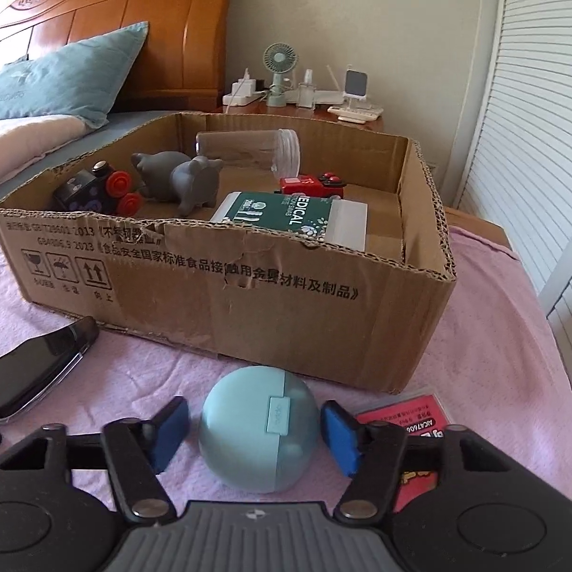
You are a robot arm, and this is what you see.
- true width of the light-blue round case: 0.044 metres
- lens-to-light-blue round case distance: 0.119 metres
